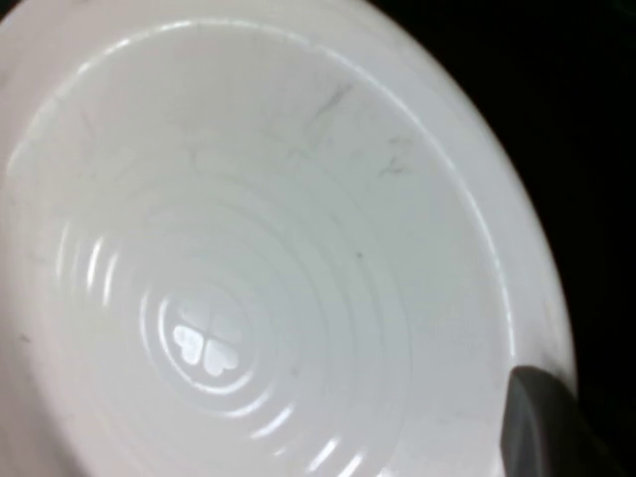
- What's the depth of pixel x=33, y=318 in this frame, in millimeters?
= 198
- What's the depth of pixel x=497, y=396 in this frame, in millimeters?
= 131
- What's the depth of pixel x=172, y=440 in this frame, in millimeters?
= 176
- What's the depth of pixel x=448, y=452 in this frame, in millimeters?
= 137
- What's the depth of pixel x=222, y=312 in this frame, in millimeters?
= 163
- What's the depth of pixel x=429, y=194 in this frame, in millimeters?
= 133
